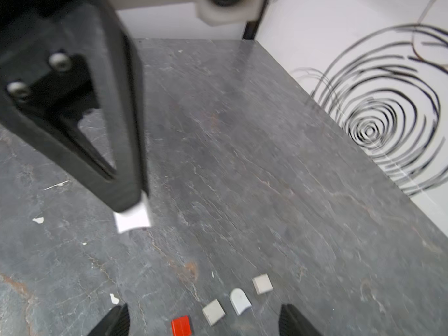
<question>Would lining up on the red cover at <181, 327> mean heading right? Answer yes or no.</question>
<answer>No.</answer>
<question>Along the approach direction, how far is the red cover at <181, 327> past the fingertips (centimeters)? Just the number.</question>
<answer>7.0</answer>
